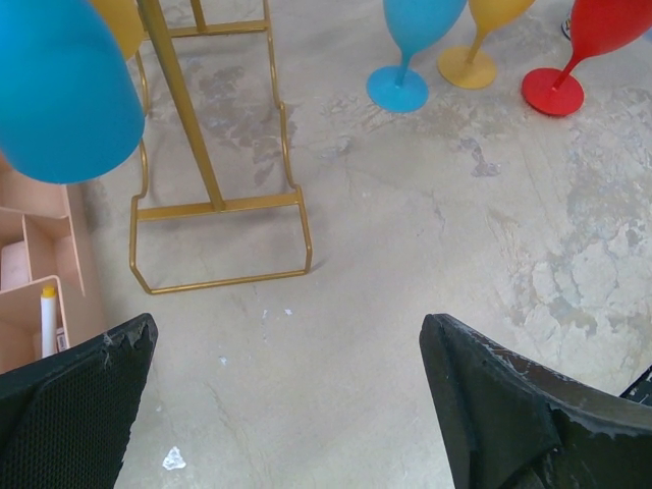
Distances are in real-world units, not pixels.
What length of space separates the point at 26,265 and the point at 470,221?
1.344 feet

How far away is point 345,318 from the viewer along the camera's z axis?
0.403 m

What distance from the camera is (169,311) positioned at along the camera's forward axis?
393 mm

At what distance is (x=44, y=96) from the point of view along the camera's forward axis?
203 mm

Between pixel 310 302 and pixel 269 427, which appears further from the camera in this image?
pixel 310 302

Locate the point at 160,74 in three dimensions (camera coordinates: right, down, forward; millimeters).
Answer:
(-195, -200, 513)

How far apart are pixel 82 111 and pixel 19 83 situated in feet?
0.095

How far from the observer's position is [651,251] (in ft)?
1.503

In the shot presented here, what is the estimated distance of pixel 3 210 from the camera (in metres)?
0.343

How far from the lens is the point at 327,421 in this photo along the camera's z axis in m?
0.363

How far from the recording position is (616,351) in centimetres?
40.8

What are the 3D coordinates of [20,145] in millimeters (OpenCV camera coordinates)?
(-156, -51, 220)

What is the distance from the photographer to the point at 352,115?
508 mm

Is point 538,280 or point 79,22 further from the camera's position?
point 538,280

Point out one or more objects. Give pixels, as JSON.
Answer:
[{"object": "blue glass", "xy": [40, 87]}]

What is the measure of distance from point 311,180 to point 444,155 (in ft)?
0.508

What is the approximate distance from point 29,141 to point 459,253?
0.367 m
